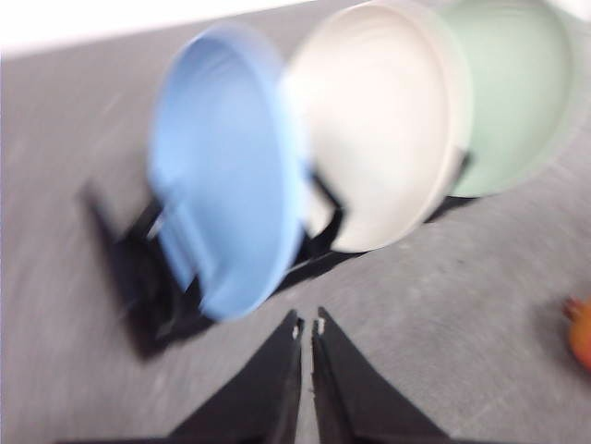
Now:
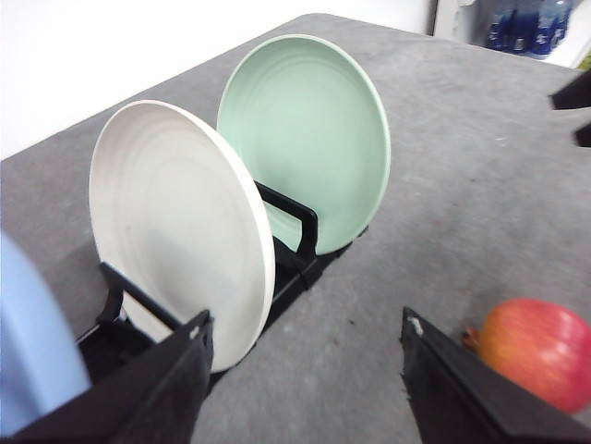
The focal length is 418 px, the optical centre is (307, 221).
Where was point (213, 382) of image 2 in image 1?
[336, 261]
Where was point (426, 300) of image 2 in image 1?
[533, 269]
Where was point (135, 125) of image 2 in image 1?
[355, 26]
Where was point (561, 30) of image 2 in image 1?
out of view
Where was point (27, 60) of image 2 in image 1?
out of view
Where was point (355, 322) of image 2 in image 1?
[464, 263]
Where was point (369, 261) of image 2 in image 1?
[490, 219]
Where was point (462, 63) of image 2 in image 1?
out of view
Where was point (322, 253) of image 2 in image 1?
[455, 196]
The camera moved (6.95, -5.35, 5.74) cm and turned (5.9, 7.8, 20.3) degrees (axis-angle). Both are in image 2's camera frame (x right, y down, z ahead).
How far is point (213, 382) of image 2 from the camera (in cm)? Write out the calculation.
Match in image 1: (336, 261)
Lens distortion: small
Corrected for the turn = (336, 261) rotated by (-5.9, -7.8, -20.3) degrees = (300, 301)
Disparity in x = 300 − 213 = 87 px
Pixels from centre = 300 − 307 = -7 px
Depth = (focal length × move right − pixels from centre × move ahead) / disparity = (418 × 6.95 − (-7) × 5.74) / 87 = (2905.1 − (-40.18)) / 87 = 2945.28 / 87 = 33.9 cm
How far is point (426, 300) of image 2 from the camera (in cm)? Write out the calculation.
Match in image 1: (533, 269)
Lens distortion: small
Corrected for the turn = (533, 269) rotated by (-5.9, -7.8, -20.3) degrees = (476, 240)
Disparity in y = 240 − 300 = -60 px
Pixels from centre = 240 − 221 = 19 px
Depth = (focal length × move down − pixels from centre × move ahead) / disparity = (418 × (-5.35) − 19 × 5.74) / (-60) = (-2236.3 − 109.06) / (-60) = -2345.36 / (-60) = 39.1 cm
